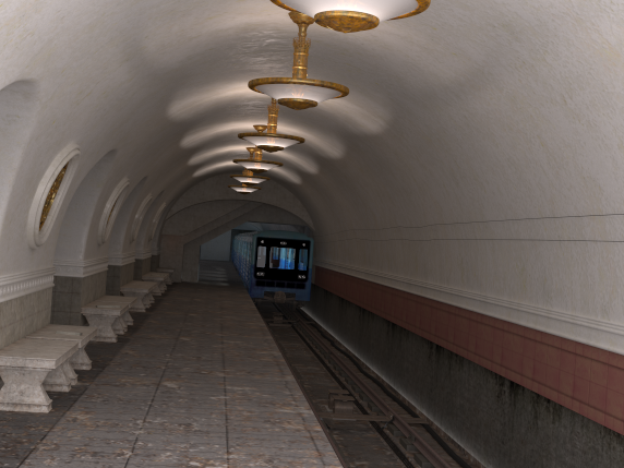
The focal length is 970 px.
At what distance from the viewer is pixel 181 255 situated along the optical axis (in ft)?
115

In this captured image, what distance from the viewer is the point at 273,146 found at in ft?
46.7

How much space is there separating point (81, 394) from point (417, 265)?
8.29 metres

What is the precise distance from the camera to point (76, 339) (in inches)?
417

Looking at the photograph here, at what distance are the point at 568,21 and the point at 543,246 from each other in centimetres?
381

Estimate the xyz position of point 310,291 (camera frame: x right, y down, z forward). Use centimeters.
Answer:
(-6, 203, 3406)

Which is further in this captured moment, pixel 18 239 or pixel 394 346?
pixel 394 346

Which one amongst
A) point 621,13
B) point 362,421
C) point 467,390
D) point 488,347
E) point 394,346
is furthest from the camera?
point 394,346

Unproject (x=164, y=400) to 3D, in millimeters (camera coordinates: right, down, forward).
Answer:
(-1538, 1736, 10048)

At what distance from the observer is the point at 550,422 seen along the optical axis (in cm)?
1036

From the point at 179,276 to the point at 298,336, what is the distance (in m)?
7.06

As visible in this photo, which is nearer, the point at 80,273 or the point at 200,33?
the point at 200,33

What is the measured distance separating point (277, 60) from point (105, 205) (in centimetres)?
502

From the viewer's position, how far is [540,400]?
10.7 meters

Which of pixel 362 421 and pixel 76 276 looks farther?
pixel 362 421

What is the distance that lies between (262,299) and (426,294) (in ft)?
63.7

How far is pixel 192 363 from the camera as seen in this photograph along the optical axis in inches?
516

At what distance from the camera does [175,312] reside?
70.2ft

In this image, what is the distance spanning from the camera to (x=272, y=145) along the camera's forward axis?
14226 mm

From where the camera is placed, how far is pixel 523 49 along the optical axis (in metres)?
8.05

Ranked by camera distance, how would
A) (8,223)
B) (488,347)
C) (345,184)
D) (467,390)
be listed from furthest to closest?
1. (345,184)
2. (467,390)
3. (488,347)
4. (8,223)

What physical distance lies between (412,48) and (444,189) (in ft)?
13.8

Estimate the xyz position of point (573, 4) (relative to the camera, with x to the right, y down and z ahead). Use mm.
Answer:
(1813, -1590, 6737)
